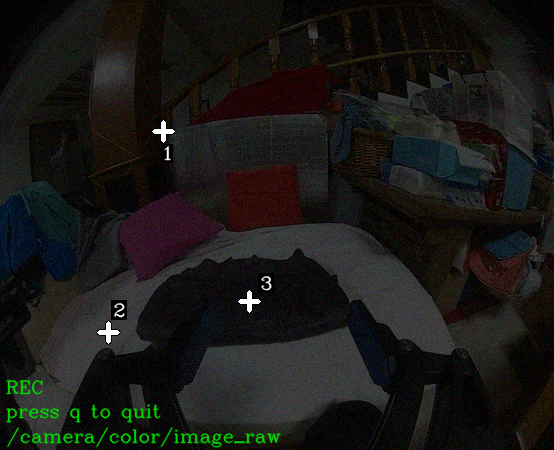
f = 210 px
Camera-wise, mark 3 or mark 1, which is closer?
mark 3

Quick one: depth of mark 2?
439 mm

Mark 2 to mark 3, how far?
461 mm

